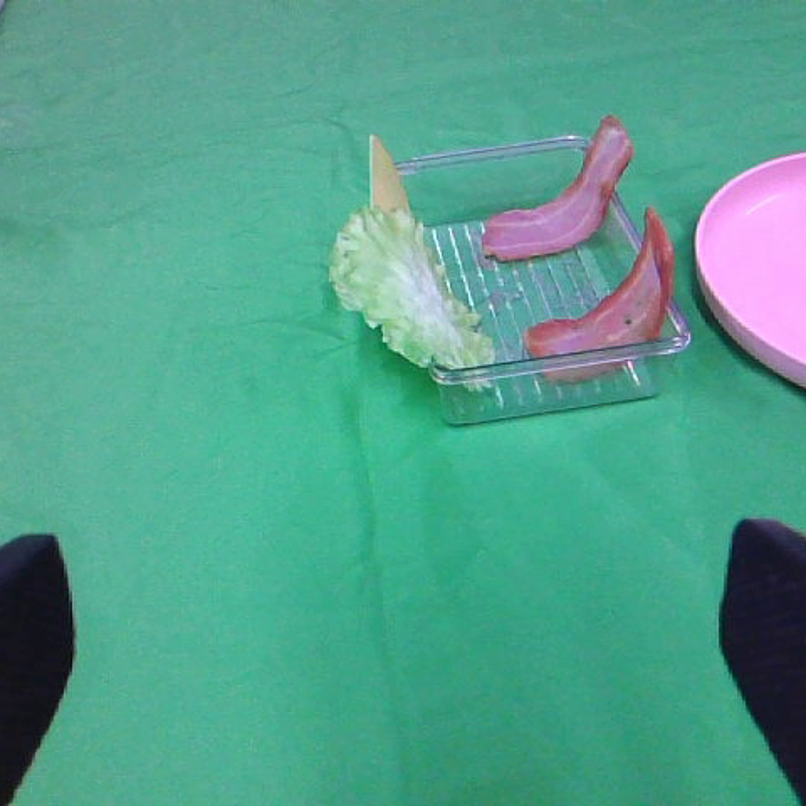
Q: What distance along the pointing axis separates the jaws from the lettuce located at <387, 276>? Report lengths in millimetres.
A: That'd be 325 millimetres.
